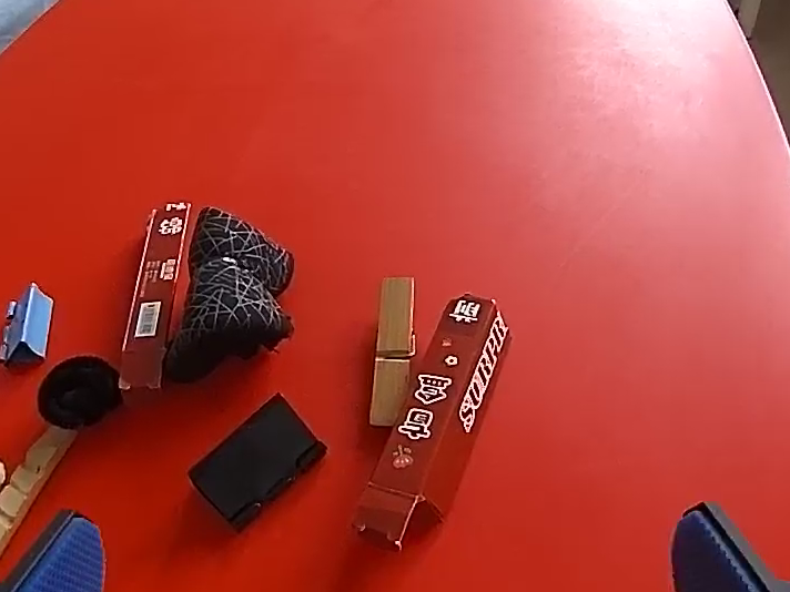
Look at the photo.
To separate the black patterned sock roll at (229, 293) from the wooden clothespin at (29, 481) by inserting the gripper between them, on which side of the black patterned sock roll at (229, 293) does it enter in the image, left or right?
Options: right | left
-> left
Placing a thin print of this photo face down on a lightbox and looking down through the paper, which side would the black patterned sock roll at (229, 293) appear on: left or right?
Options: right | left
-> right
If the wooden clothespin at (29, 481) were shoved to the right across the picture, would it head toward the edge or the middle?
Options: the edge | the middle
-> the middle
